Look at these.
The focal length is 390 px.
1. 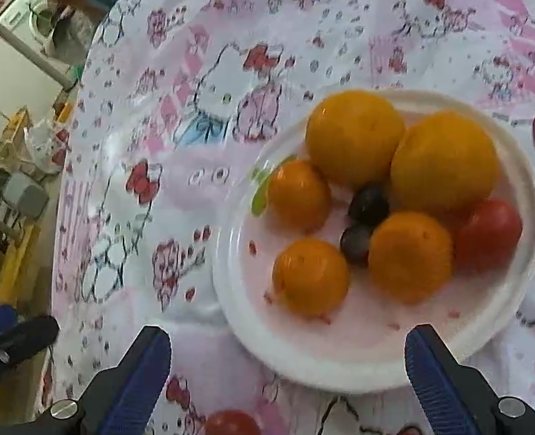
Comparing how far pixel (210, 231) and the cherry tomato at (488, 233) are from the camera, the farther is pixel (210, 231).
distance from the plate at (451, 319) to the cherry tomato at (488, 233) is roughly 47 mm
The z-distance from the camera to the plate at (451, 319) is 172 mm.
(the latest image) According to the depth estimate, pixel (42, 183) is 1828 mm from the camera.
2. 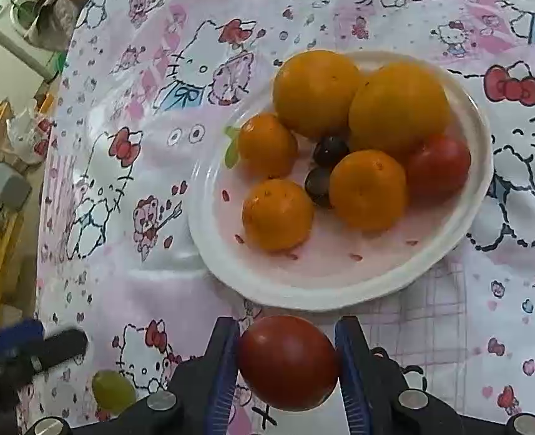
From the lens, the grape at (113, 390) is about 225 mm away.
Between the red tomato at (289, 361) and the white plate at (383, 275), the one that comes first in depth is the red tomato.
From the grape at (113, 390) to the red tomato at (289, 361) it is 177 mm.
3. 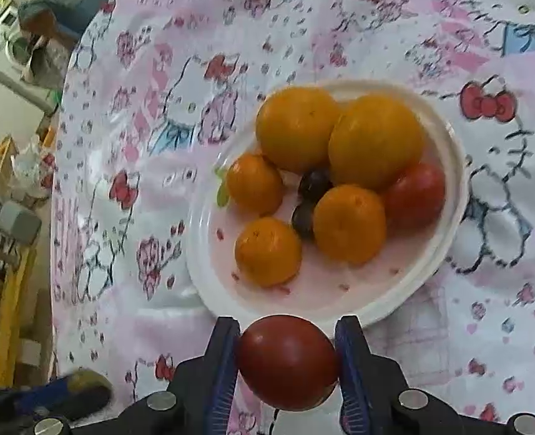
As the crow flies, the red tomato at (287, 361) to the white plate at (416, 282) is 99 mm.
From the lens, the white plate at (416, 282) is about 179 mm away.
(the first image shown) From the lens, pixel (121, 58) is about 441 mm away.
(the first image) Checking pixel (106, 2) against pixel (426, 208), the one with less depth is pixel (426, 208).
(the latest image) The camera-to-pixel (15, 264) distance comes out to 1298 mm.
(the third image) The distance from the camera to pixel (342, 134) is 223 mm.
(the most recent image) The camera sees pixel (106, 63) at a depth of 475 mm.
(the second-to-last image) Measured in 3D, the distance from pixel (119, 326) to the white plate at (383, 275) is 196 mm.
